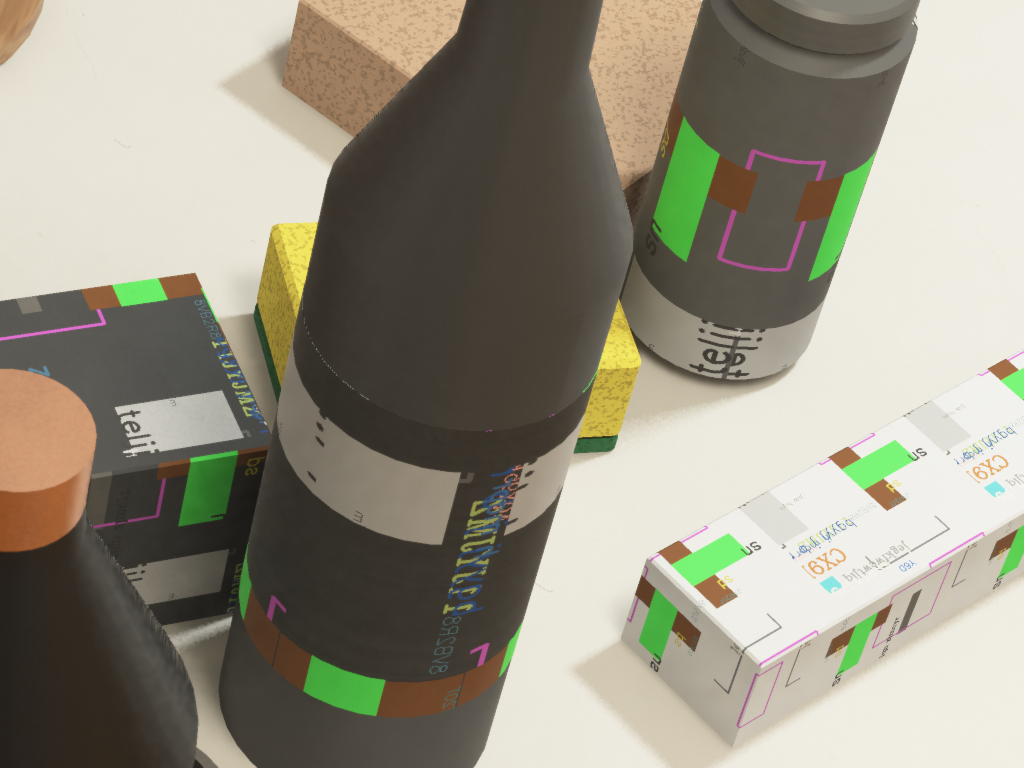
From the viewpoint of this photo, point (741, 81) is 111 cm away.
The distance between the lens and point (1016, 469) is 114 cm.
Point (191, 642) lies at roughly 108 cm from the camera.
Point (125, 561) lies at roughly 105 cm from the camera.
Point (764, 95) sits 111 cm from the camera.
